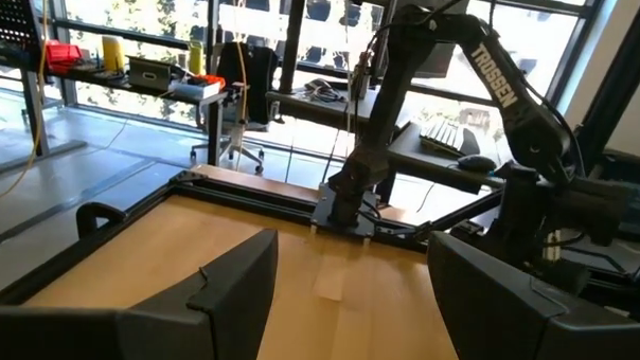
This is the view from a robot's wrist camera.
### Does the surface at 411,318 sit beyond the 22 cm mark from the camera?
Yes

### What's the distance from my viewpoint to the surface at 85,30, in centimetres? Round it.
345 cm

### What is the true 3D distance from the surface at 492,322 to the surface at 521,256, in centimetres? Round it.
49 cm

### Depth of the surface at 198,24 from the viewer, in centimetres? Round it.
332 cm

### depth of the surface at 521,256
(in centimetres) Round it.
48 cm

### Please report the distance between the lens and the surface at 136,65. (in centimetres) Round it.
195 cm

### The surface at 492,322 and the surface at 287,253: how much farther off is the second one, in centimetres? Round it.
54 cm

